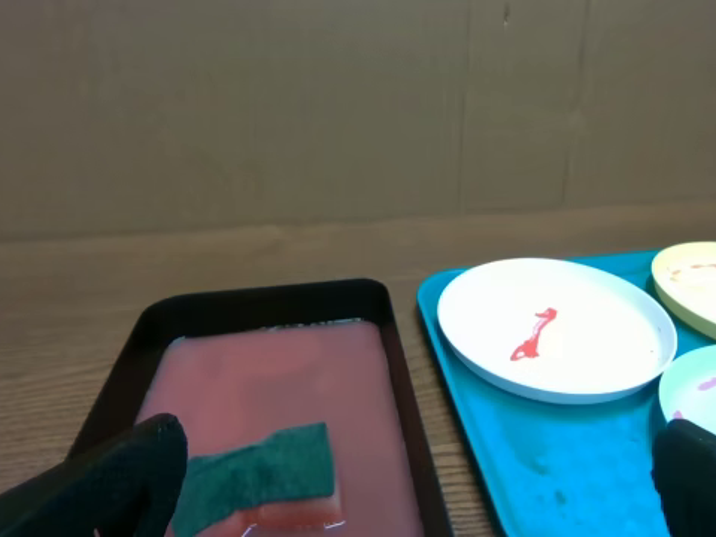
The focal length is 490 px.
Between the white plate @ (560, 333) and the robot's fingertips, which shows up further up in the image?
the white plate @ (560, 333)
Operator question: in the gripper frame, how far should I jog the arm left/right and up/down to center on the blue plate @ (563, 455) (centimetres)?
right 8.8; down 16.1
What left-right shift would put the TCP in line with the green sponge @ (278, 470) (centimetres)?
left 7.6
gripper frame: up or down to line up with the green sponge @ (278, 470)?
down
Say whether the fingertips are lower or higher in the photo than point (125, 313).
lower
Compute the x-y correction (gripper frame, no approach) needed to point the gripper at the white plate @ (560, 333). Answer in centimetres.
right 11.4; down 15.0
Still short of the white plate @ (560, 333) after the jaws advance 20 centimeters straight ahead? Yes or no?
yes
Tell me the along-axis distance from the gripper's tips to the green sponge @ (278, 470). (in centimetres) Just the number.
11.3
